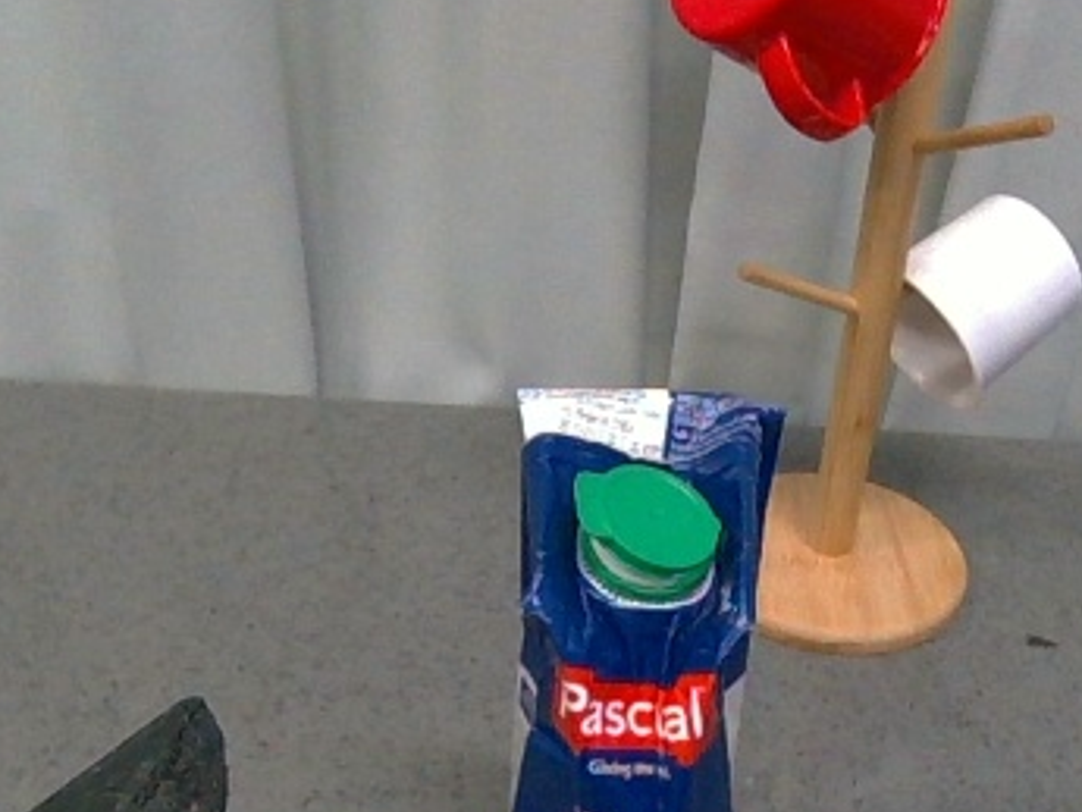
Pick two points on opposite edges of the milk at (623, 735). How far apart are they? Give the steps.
Physical span ≈ 5.0 cm
Edges: (520, 729), (736, 743)
Span in the image = √((736 - 520)² + (743 - 729)²) = 216 px
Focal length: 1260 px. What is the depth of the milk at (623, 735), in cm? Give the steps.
Distance = focal length × physical span / span in the image = 1260 × 5.0 / 216 = 29.2 cm
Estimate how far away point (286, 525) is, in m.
0.61
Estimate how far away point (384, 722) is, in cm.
49.9
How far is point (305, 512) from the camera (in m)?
0.62
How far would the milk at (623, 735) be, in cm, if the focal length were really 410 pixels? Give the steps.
Distance = focal length × physical span / span in the image = 410 × 5.0 / 216 = 9.5 cm
